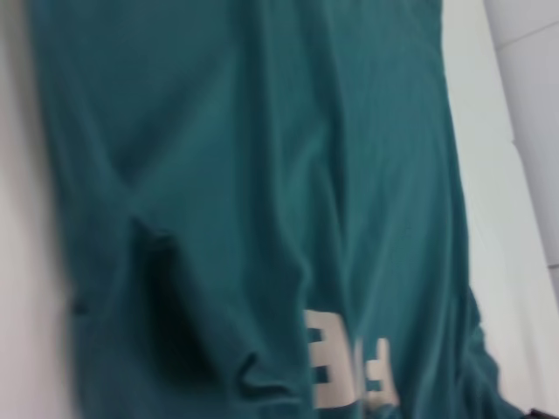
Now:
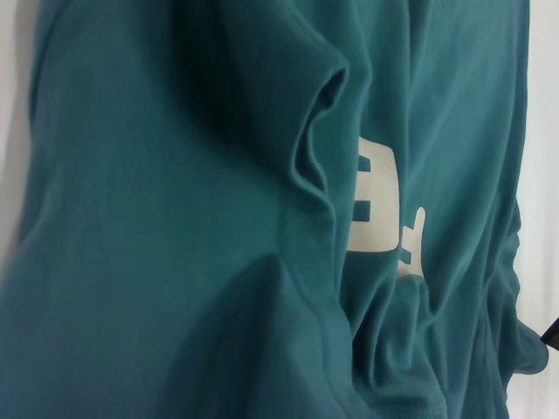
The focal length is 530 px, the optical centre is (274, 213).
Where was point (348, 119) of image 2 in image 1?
[294, 316]
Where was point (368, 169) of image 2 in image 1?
[320, 339]
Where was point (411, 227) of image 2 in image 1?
[376, 358]
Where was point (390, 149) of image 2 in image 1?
[338, 314]
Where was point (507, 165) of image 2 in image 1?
[455, 268]
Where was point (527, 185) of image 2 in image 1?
[486, 269]
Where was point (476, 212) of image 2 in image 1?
[433, 324]
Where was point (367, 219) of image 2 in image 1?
[328, 381]
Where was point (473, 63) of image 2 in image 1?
[404, 195]
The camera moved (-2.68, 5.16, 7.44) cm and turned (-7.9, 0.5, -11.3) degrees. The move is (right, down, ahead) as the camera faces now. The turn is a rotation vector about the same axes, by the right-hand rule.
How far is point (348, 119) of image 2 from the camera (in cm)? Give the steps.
In image 1: (294, 316)
Lens distortion: small
With the camera's turn undone = (294, 316) rotated by (7.9, -0.5, 11.3) degrees = (276, 244)
Parallax in y = 244 − 119 = 125 px
Pixels from centre = 244 − 213 = 31 px
Depth = (focal length × move down − pixels from centre × move ahead) ÷ parallax = (530 × 5.16 − 31 × 7.44) ÷ 125 = (2734.8 − 230.64) ÷ 125 = 2504.16 ÷ 125 = 20.0 cm
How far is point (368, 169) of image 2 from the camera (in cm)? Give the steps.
In image 1: (320, 339)
Lens distortion: small
With the camera's turn undone = (320, 339) rotated by (7.9, -0.5, 11.3) degrees = (296, 270)
Parallax in y = 270 − 169 = 101 px
Pixels from centre = 270 − 213 = 57 px
Depth = (focal length × move down − pixels from centre × move ahead) ÷ parallax = (530 × 5.16 − 57 × 7.44) ÷ 101 = (2734.8 − 424.08) ÷ 101 = 2310.72 ÷ 101 = 22.9 cm
